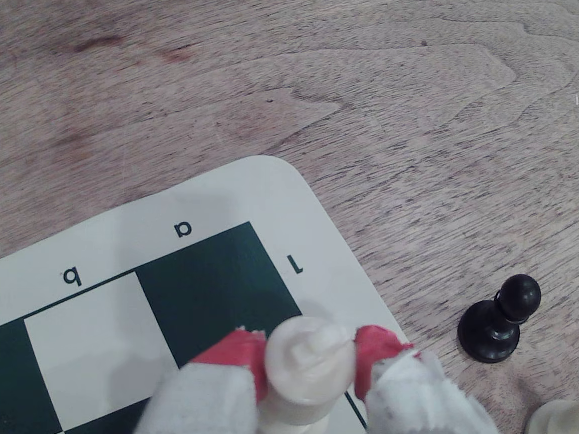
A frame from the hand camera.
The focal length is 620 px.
| point [475, 289] depth estimate | 179 millimetres |
| point [243, 302] vs point [164, 24] farther | point [164, 24] |
| point [421, 9] depth from viewpoint | 251 millimetres |
| closer: point [49, 323] or point [431, 224] | point [49, 323] |
| estimated depth of point [327, 145] | 205 millimetres |
